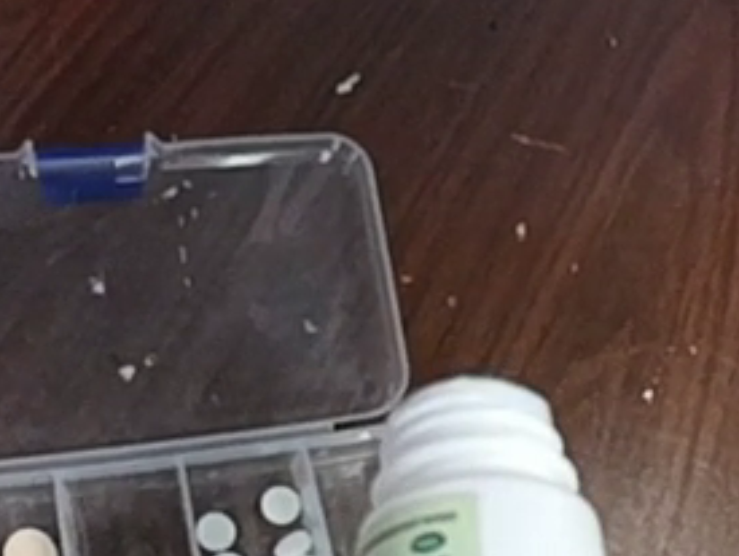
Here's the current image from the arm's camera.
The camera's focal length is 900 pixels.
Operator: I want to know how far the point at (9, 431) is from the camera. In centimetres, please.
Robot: 18.8
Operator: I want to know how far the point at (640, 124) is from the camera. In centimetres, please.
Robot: 26.7
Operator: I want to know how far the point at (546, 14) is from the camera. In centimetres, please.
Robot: 28.4
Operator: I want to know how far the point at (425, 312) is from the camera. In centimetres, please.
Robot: 22.2
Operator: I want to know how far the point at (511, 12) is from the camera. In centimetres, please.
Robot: 28.0
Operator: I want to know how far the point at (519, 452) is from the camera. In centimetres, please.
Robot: 10.1
